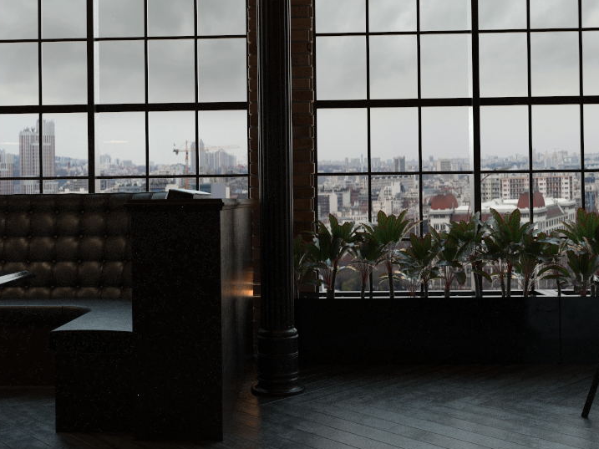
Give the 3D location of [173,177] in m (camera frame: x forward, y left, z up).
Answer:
(5.70, 0.98, 0.36)

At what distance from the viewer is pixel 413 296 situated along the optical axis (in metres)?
5.38

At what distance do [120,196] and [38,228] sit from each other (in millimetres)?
613

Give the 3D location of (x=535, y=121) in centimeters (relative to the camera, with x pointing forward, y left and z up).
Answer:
(566, -180, 78)

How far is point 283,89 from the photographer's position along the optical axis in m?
4.37

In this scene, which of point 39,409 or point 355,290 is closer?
point 39,409

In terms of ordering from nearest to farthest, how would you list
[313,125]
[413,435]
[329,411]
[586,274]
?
[413,435], [329,411], [586,274], [313,125]

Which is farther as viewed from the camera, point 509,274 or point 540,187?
point 540,187

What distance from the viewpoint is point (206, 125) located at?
18.7ft

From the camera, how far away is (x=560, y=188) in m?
5.67

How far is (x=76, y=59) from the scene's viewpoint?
5690mm

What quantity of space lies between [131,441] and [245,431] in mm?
552

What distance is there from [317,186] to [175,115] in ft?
4.05

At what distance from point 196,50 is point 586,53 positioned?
298 centimetres

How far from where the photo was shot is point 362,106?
5.65 m

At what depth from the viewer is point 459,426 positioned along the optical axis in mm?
3760

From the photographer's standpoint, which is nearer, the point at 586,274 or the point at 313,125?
the point at 586,274

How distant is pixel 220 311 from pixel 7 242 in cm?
231

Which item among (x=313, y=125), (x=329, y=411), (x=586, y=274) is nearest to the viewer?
(x=329, y=411)

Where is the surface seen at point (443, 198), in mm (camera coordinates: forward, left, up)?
(5685, -1097, 200)

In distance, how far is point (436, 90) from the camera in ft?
18.6

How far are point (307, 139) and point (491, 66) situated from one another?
153 centimetres

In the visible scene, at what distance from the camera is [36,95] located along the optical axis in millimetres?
5704
